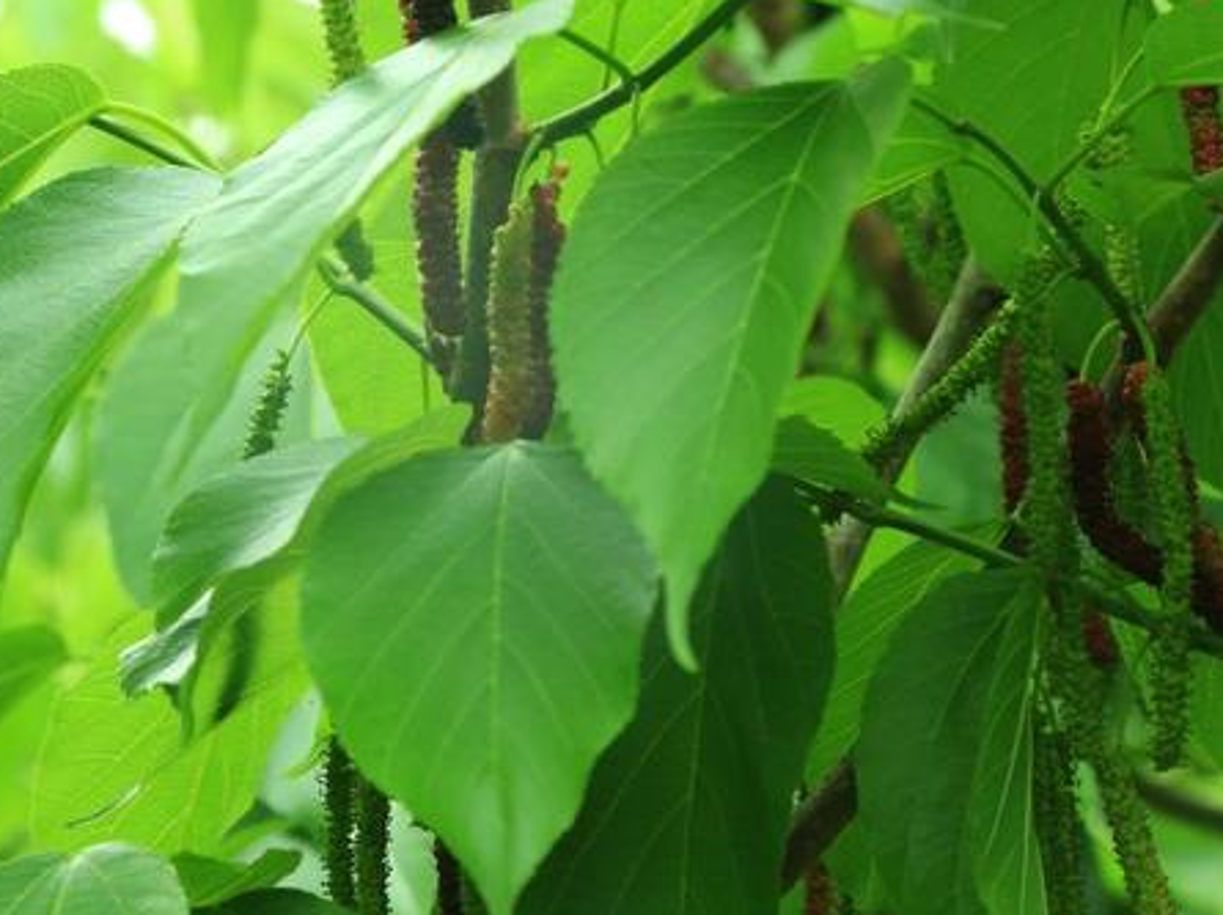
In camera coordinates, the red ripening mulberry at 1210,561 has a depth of 34.2 in.
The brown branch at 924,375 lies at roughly 38.9 in from the camera.
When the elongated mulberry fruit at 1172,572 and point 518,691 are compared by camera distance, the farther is the elongated mulberry fruit at 1172,572.
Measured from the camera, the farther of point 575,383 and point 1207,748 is point 1207,748.
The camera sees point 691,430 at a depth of 27.4 in.
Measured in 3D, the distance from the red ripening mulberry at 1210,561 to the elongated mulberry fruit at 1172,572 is 0.9 in.
